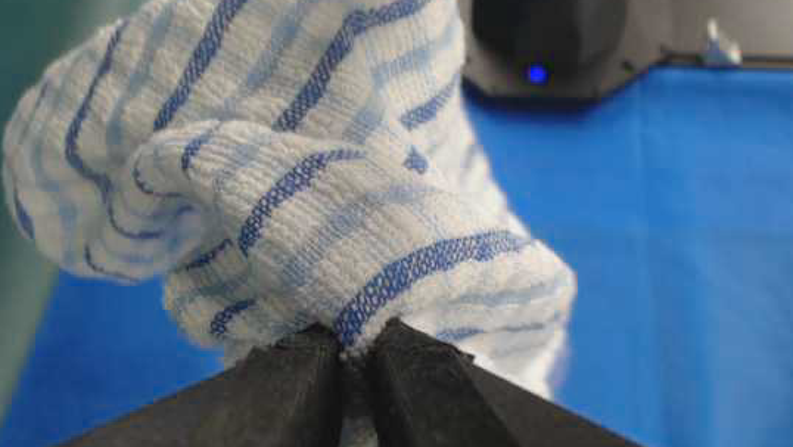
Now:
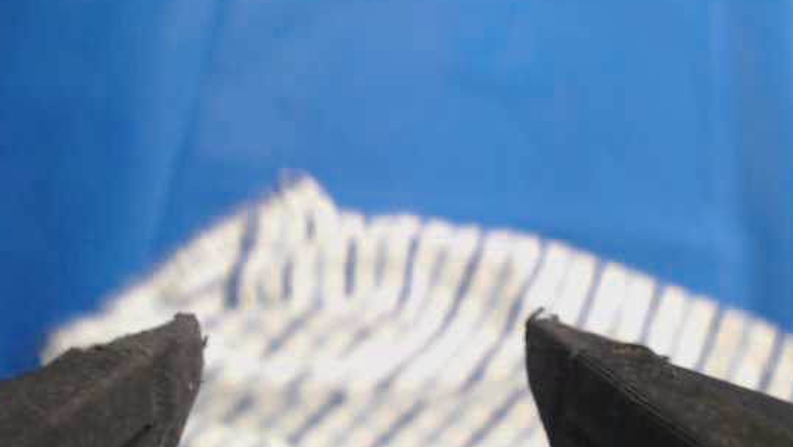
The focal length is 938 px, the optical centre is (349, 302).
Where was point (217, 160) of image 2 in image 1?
hidden
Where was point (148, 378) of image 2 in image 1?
on the gripper
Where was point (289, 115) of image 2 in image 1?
hidden
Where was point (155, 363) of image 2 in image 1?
on the gripper
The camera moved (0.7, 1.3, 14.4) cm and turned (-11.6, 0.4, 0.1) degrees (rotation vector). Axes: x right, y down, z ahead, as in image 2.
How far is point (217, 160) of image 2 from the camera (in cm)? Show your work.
In image 1: hidden, so can't triangulate
Estimated depth: about 48.9 cm
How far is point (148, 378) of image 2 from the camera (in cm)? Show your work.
In image 1: it moves with the camera, so can't triangulate
Estimated depth: about 13.8 cm
